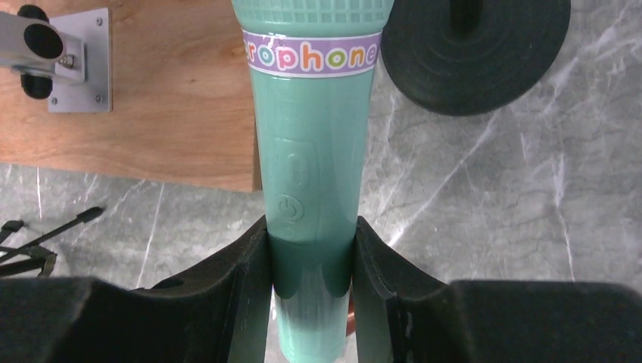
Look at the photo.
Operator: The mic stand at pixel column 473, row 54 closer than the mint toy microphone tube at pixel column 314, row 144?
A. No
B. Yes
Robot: A. No
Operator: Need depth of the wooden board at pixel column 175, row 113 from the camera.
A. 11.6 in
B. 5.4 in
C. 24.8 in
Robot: A. 11.6 in
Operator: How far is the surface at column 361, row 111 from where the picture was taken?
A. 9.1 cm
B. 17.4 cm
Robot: A. 9.1 cm
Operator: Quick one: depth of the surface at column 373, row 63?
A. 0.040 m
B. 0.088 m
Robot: B. 0.088 m
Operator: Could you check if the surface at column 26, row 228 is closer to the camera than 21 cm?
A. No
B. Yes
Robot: A. No
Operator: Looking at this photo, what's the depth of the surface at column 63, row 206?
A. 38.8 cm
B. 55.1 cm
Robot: A. 38.8 cm
